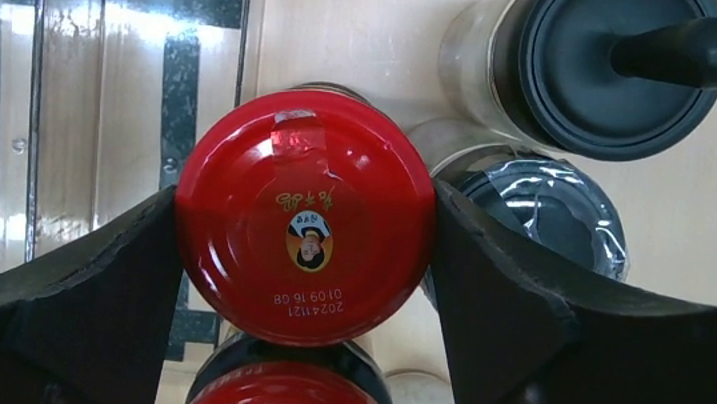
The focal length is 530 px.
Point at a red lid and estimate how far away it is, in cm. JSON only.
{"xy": [304, 198], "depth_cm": 12.7}
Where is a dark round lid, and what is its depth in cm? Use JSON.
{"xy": [565, 94], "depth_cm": 15.3}
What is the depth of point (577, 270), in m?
0.085
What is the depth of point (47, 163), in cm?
21.8
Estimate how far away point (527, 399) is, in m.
0.072
